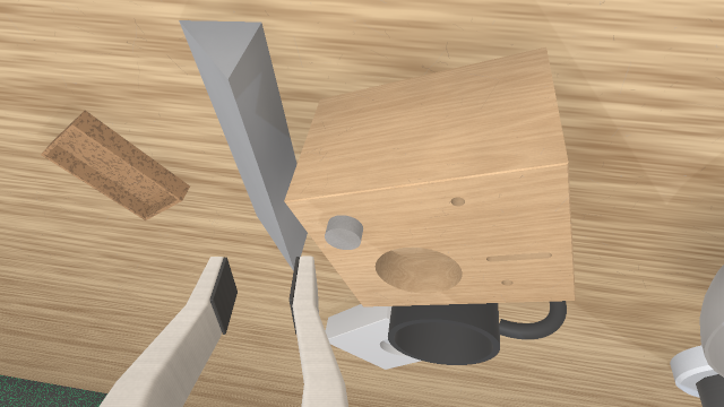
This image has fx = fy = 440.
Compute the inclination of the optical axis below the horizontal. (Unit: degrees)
39°

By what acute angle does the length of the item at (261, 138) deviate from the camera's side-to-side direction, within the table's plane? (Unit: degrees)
86°

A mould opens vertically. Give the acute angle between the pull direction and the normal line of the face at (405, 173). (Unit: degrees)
90°

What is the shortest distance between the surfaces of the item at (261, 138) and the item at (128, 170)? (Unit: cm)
4 cm

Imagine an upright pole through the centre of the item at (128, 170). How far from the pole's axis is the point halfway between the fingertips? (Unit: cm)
19 cm

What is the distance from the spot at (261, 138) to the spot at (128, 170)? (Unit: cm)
15 cm

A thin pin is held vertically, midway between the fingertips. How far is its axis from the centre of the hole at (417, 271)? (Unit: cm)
9 cm

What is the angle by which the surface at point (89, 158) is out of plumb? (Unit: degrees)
89°

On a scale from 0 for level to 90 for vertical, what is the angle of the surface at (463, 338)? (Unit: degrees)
90°

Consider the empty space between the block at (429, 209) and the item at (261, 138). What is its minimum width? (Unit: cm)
2 cm

